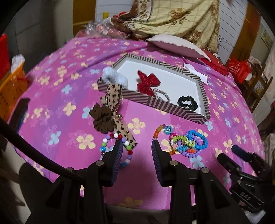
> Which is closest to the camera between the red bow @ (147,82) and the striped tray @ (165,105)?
the striped tray
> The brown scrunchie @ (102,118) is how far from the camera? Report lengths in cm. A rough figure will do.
21 cm
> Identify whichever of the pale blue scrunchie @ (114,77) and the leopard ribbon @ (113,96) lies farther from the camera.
the pale blue scrunchie
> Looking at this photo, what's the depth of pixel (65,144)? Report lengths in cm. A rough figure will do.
19 cm
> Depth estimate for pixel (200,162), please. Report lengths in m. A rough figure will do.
0.21 m
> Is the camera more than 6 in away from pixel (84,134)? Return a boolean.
true
